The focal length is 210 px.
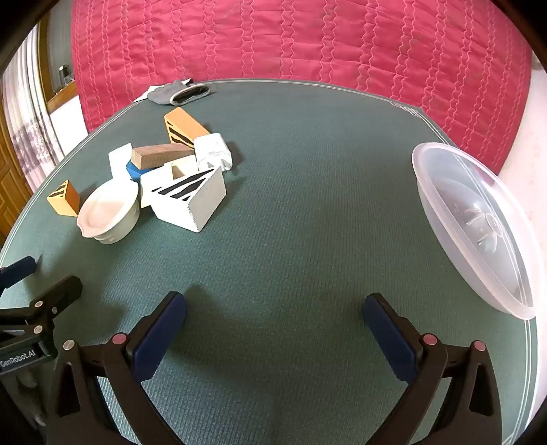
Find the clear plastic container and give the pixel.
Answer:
[475,219]

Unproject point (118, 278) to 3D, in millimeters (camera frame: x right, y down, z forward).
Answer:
(-108, 33, 115)

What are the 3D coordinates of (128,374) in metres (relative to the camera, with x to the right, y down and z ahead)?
(-0.046, 0.045, 0.043)

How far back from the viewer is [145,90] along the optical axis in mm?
456

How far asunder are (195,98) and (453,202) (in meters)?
0.440

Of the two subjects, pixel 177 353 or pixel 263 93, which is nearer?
pixel 177 353

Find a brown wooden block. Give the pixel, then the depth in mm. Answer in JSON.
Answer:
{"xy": [160, 156], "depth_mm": 158}

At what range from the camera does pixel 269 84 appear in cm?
38.8

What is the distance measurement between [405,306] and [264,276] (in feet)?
0.301

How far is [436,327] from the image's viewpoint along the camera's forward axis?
97 millimetres

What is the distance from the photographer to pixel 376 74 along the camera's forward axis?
1.236 ft

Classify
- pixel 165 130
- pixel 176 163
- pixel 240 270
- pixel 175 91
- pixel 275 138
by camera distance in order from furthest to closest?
1. pixel 175 91
2. pixel 165 130
3. pixel 275 138
4. pixel 176 163
5. pixel 240 270

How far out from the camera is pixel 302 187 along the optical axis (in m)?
0.170

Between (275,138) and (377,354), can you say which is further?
(275,138)

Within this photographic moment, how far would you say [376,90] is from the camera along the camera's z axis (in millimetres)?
411

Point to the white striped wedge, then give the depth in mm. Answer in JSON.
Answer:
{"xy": [188, 196], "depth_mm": 121}

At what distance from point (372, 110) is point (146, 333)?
0.431 m

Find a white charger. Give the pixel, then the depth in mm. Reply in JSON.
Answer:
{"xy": [214, 150], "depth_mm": 165}

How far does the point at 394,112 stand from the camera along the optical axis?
329 millimetres

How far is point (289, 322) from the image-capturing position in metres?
0.106

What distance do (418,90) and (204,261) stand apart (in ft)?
2.085
